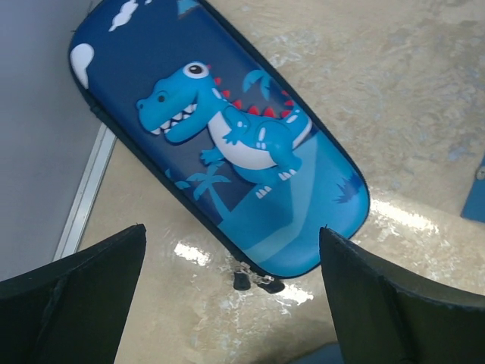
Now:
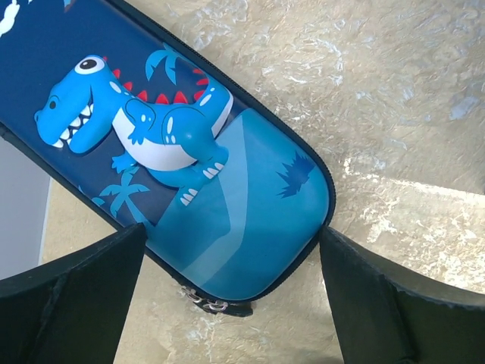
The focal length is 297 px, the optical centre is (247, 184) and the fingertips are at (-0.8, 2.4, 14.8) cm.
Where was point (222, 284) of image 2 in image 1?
[278, 263]
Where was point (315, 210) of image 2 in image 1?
[358, 215]
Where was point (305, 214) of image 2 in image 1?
[351, 217]
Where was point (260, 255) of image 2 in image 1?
[312, 244]
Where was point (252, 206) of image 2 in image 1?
[312, 206]
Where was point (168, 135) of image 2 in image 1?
[260, 142]
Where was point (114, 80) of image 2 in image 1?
[215, 86]
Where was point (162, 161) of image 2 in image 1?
[248, 161]
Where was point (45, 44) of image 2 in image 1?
[156, 43]
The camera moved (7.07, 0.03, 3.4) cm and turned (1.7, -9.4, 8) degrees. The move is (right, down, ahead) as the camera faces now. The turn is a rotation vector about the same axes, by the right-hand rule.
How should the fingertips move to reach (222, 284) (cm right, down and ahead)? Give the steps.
In image 1: (278, 263)
Lens distortion: small
Corrected for the turn = (278, 263) rotated by (-1.7, 9.4, -8) degrees = (341, 267)
Disparity in x = 341 - 222 = 119 px
Pixels from centre = 341 - 247 = 94 px
Depth = (focal length · move right - pixels from centre · move ahead) / disparity = (297 · 7.07 - 94 · 3.4) / 119 = (2099.79 - 319.6) / 119 = 1780.19 / 119 = 15.0 cm
Right of the camera = (x - centre x) · depth / focal length = (222 - 247) · 15.0 / 297 = -1.3 cm
Down from the camera = (y - centre y) · depth / focal length = (284 - 184) · 15.0 / 297 = 5.1 cm
Offset = (right, down, depth) - fingertips = (-1.3, 5.1, 15.0) - (-0.8, 2.4, 14.8) = (-0.5, 2.7, 0.2) cm
Between the fingers? no
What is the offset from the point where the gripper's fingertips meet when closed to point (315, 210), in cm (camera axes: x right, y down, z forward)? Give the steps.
In image 1: (358, 215)
Lens distortion: small
Corrected for the turn = (358, 215) rotated by (-1.7, 9.4, -8) degrees = (422, 206)
Disparity in x = 422 - 315 = 107 px
Pixels from centre = 422 - 247 = 175 px
Depth = (focal length · move right - pixels from centre · move ahead) / disparity = (297 · 7.07 - 175 · 3.4) / 107 = (2099.79 - 595) / 107 = 1504.79 / 107 = 14.1 cm
Right of the camera = (x - centre x) · depth / focal length = (315 - 247) · 14.1 / 297 = 3.2 cm
Down from the camera = (y - centre y) · depth / focal length = (210 - 184) · 14.1 / 297 = 1.2 cm
Offset = (right, down, depth) - fingertips = (3.2, 1.2, 14.1) - (-0.8, 2.4, 14.8) = (4.0, -1.2, -0.7) cm
Between the fingers? maybe
